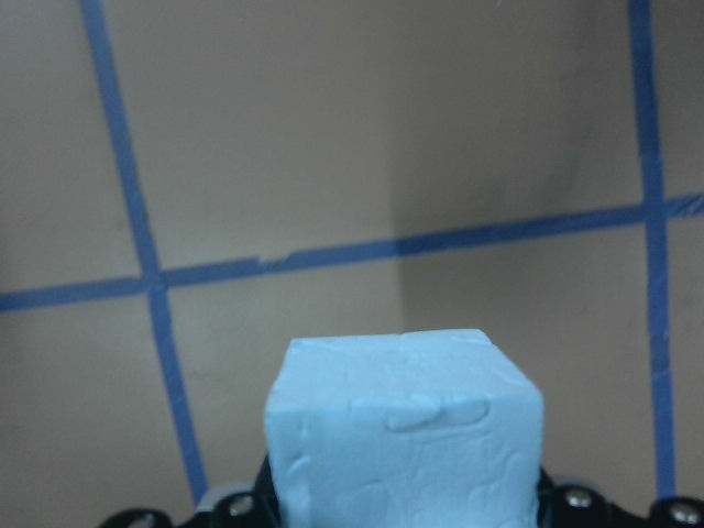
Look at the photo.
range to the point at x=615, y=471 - 10.4 inches
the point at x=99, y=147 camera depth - 9.4 inches
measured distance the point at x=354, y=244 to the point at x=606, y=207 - 4.7 inches
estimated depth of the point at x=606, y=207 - 9.4 inches
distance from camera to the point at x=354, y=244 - 9.6 inches
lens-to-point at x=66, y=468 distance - 10.6 inches
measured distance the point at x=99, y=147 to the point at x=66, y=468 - 6.7 inches
